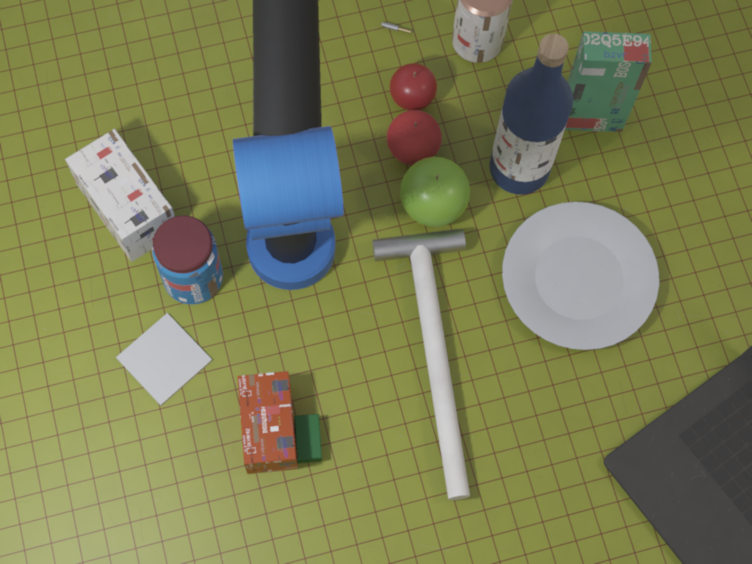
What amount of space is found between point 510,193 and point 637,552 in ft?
1.508

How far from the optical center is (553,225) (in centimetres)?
166.5

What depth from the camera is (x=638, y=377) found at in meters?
1.613

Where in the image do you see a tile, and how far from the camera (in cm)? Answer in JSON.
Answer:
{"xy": [164, 359], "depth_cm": 160.4}

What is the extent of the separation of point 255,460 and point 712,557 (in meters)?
0.524

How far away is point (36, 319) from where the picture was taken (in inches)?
63.88

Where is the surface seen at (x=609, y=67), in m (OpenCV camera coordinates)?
(0.269, -0.246, 1.566)

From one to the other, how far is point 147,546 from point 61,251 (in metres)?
0.376

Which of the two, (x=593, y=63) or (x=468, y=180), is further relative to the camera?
(x=468, y=180)

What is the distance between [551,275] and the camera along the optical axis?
1650mm

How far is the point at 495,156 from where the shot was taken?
5.403 feet

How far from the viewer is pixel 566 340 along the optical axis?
161.2 centimetres

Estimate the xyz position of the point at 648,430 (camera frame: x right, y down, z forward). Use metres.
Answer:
(0.315, 0.172, 1.579)

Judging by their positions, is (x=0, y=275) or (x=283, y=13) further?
(x=0, y=275)

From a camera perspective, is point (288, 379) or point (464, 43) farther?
point (464, 43)

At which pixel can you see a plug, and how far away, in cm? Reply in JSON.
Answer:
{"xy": [395, 27], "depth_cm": 175.8}

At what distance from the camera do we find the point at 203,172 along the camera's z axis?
5.548ft

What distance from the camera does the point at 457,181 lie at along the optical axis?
1.616 meters

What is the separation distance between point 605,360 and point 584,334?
0.040m
